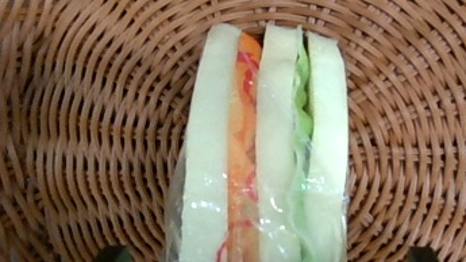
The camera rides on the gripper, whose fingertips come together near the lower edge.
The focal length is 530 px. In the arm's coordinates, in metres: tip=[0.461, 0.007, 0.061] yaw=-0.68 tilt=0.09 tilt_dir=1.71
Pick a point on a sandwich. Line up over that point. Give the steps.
Sandwich: at (261, 222)
Where the gripper would land: (272, 261)
Error right in the picture ≈ 0.000 m
Error up in the picture ≈ 0.019 m
Picture right, in the arm's axes = (cos(yaw), sin(yaw)) = (cos(-0.68), sin(-0.68)) = (0.778, -0.629)
Picture up, in the arm's axes = (-sin(yaw), cos(yaw)) = (0.629, 0.778)
Move = error right × picture right + error up × picture up = 0.000 × (0.778, -0.629) + 0.019 × (0.629, 0.778) = (0.012, 0.015) m
Target = tip + move = (0.461, 0.007) + (0.012, 0.015) = (0.473, 0.022) m
Length of the move = √(0.012² + 0.015²) = 0.019 m
Lined up already (within 0.02 m)? 0.019 < 0.02, so yes
